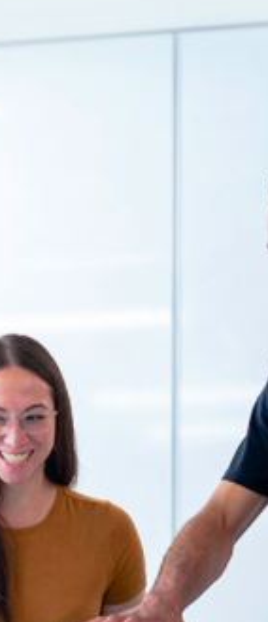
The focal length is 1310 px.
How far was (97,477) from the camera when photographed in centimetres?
327

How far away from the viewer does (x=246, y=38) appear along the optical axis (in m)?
3.35

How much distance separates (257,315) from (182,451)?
38cm

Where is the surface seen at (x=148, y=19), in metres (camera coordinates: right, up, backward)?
(0.04, 0.75, -3.39)

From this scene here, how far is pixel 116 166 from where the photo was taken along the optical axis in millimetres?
3380

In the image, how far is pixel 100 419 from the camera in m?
3.29

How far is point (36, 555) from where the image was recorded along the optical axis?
85.2 inches

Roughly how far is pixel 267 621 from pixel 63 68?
1519 mm

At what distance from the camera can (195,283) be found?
10.7 feet

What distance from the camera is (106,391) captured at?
329 cm

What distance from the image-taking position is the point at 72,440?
2313 millimetres

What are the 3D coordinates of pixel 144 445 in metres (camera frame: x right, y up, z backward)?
(0.03, -0.34, -3.25)

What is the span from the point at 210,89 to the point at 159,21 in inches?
9.0

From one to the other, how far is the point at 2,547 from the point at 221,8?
1727 mm

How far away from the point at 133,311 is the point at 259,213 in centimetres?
40

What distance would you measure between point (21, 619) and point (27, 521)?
18 cm

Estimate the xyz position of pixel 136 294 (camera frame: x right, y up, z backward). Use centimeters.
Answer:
(1, 4, -330)

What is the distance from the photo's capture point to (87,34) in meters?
3.45
